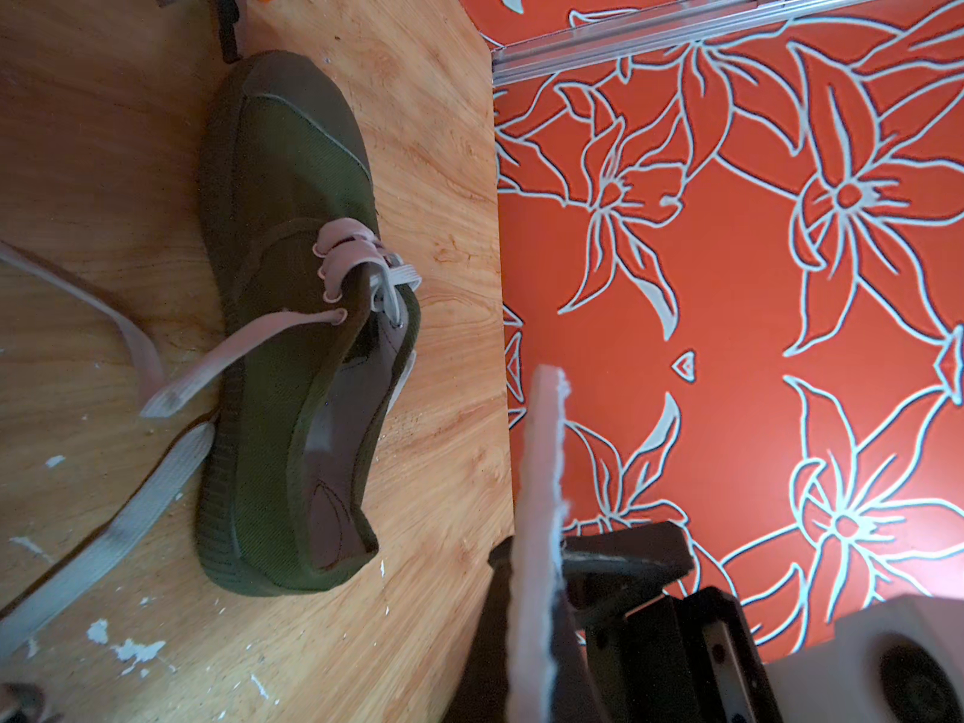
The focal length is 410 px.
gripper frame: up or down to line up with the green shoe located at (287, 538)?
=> down
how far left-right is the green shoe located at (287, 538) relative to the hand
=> 10.0 cm left
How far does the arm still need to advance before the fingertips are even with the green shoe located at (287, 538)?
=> roughly 5.6 cm
